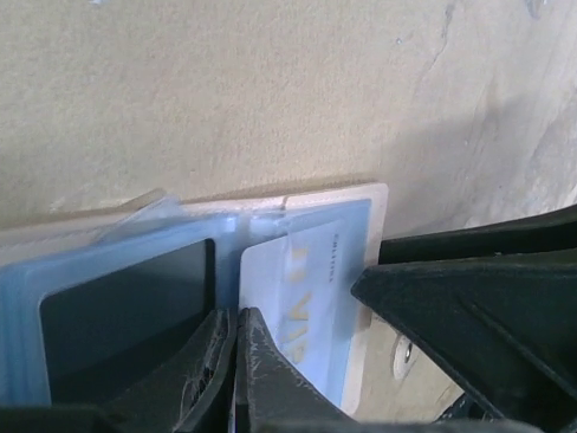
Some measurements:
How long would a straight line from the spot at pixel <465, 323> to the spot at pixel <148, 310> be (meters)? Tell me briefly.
approx 0.106 m
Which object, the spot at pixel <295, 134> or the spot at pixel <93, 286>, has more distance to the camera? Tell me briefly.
I'd go with the spot at pixel <295, 134>.
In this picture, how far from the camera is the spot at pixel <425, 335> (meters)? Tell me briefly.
Estimated at 0.182 m.
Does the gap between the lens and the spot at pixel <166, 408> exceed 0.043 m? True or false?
true
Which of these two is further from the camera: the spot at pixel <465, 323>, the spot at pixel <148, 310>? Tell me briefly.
The spot at pixel <465, 323> is further.
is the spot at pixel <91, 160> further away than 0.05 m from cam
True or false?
true
